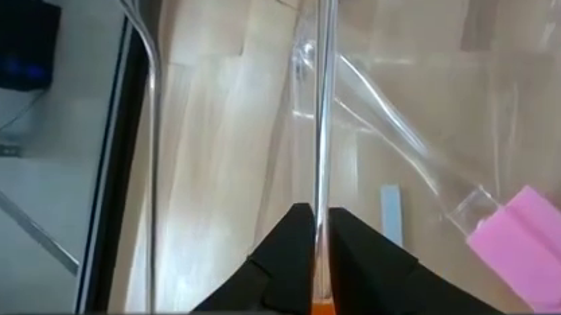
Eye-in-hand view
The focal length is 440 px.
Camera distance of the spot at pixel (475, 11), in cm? 18.7 cm.
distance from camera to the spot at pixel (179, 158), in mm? 311 mm or so.
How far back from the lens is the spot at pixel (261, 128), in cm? It's about 26.3 cm away.
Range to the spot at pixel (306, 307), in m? Somewhere near 0.064 m.
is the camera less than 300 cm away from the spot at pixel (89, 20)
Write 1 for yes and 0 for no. 1
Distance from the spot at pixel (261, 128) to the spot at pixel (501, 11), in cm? 14.0 cm or so.
